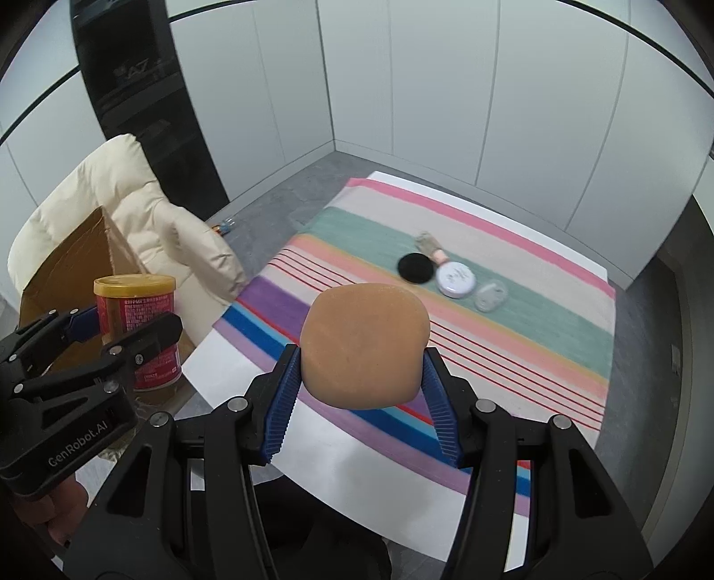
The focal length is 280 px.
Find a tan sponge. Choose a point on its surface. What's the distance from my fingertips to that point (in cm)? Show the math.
Where the fingertips would meet: at (360, 357), depth ~ 12.9 cm
Tan sponge: at (365, 335), depth ~ 11.3 cm
Ahead = object depth - fingertip depth = 11.3 - 12.9 = -1.6 cm
Right of the fingertips ~ 0.2 cm
Down from the fingertips ~ -1.4 cm
Distance = sqrt(ahead**2 + right**2 + down**2) = sqrt((-1.6)**2 + 0.2**2 + (-1.4)**2) = 2.1 cm
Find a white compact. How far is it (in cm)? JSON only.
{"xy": [454, 276], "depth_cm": 37.4}
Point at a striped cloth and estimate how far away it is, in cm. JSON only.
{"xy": [539, 355], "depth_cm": 30.6}
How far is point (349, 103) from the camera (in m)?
1.26
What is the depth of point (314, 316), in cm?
12.1
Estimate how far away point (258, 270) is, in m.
1.05
